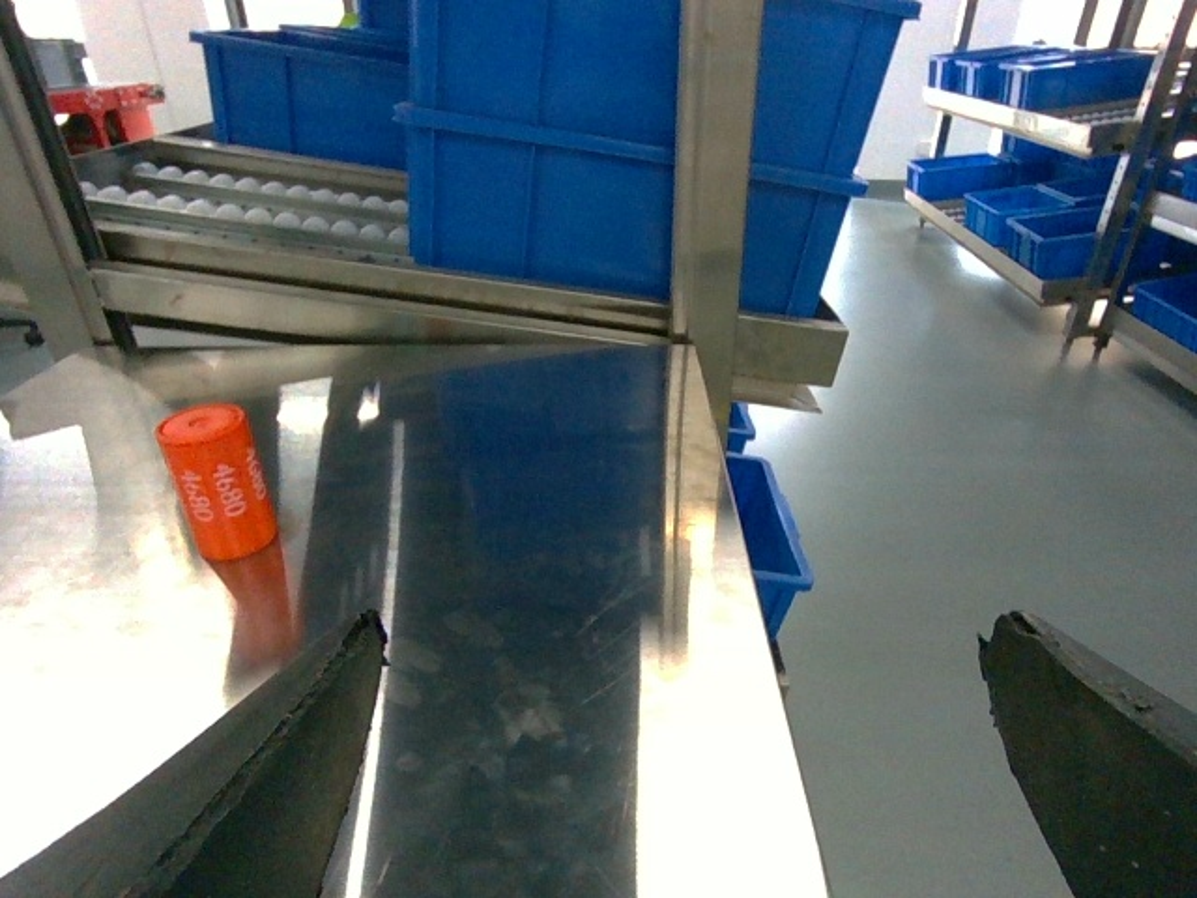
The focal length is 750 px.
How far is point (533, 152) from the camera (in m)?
0.76
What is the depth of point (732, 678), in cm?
37.2
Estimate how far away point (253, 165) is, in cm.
113.0
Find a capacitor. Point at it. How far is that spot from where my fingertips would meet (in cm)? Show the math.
Where the fingertips would meet: pixel (679, 632), depth ≈ 10.1 cm
Capacitor: pixel (219, 483), depth ≈ 42.1 cm
Forward = object depth − fingertip depth = 42.1 − 10.1 = 32.0 cm
Right of the fingertips ≈ -23.2 cm
Down from the fingertips ≈ -1.1 cm
Distance = √(forward² + right² + down²) = √(32.0² + (-23.2)² + (-1.1)²) = 39.5 cm
